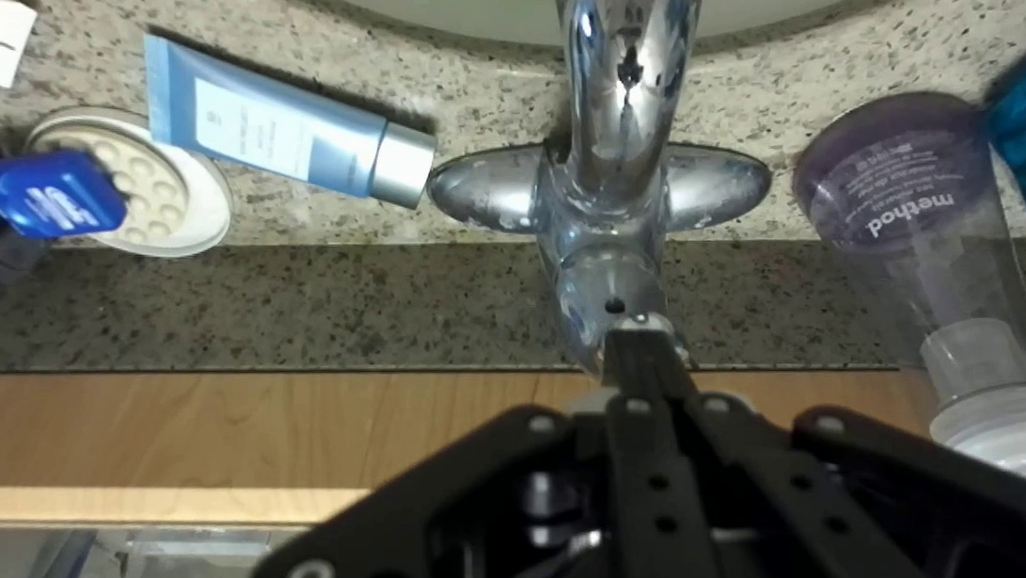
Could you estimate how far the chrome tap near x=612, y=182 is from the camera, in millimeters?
Looks like 232 mm.
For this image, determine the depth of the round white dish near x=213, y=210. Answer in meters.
I'd estimate 0.341 m.
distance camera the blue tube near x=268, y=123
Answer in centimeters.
Its depth is about 28.4 cm.
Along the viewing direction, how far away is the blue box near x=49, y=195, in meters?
I'd say 0.297 m.
